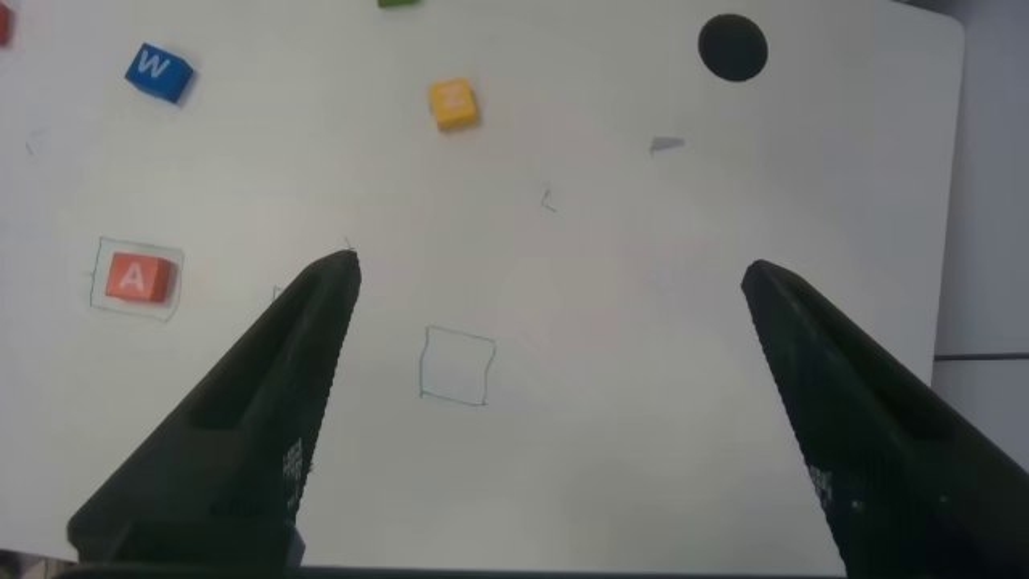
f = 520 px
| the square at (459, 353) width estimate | 5 centimeters |
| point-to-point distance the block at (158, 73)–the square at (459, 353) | 29 centimeters |
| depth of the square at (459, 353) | 37 centimeters |
